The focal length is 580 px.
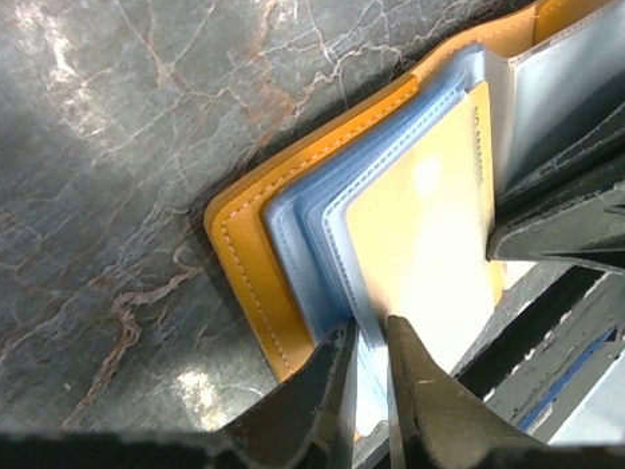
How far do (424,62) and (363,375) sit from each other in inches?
3.10

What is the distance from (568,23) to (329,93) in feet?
0.291

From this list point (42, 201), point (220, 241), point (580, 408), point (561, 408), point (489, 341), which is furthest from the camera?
point (580, 408)

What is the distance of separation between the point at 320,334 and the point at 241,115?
5.5 centimetres

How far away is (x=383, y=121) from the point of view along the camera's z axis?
12.8 centimetres

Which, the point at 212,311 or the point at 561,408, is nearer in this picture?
the point at 212,311

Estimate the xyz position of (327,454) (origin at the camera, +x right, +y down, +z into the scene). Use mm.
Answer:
(2, 25, 65)

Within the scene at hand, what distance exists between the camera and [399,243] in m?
0.140

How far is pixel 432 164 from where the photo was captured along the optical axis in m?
0.138

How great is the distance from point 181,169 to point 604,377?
1.259 feet

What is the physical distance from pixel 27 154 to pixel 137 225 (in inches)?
0.86

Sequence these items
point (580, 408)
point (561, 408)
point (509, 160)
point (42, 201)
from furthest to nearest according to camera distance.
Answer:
point (580, 408), point (561, 408), point (509, 160), point (42, 201)

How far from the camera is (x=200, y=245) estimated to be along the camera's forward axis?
4.57 inches

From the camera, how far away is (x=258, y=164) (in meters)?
0.118

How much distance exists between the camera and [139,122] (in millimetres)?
98

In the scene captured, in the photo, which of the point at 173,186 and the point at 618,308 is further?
the point at 618,308

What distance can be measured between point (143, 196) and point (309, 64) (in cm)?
4.1

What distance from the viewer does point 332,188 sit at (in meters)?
0.119

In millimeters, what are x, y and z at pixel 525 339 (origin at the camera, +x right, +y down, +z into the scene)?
(102, 51, 268)

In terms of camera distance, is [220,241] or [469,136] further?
[469,136]

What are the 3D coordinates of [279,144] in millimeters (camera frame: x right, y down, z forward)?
(-6, -18, 119)

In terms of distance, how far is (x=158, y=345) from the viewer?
0.119 m

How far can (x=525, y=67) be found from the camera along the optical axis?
14.7 cm
